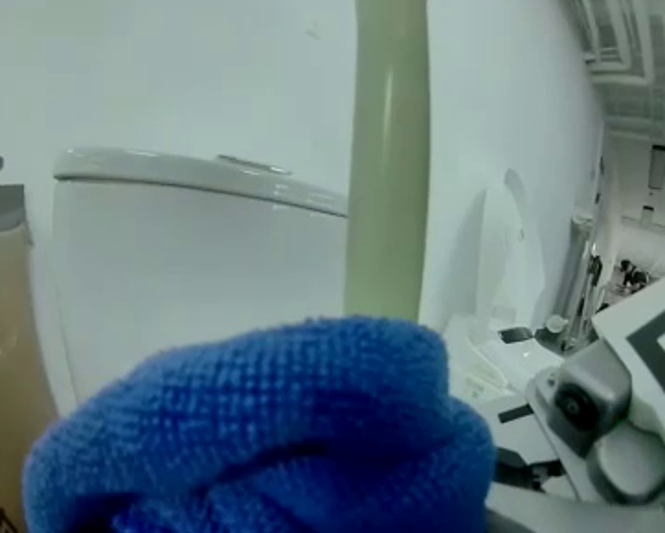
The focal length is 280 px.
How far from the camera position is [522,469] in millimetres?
79

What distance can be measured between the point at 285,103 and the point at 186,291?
0.403 m

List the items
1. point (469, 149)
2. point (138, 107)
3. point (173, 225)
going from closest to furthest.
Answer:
point (173, 225)
point (138, 107)
point (469, 149)

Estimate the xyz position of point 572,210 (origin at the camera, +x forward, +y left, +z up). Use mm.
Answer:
(1674, -1723, 495)

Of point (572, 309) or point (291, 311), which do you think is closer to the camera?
point (291, 311)

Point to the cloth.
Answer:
(287,487)

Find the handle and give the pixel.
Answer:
(386, 120)

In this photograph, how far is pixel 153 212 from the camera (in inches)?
8.59

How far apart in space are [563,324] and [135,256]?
7.557 feet

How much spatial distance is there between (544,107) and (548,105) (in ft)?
0.247

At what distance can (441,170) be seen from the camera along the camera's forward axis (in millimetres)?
750

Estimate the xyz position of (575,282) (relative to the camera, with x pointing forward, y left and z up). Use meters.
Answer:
(1.737, -1.872, -0.029)

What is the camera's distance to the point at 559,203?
1448mm

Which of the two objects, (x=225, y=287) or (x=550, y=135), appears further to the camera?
(x=550, y=135)

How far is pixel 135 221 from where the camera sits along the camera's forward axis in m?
0.211

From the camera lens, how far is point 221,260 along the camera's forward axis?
0.257 metres

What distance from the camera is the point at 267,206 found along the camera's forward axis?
27.3 centimetres

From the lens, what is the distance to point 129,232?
0.688 feet

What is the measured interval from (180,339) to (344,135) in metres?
0.494
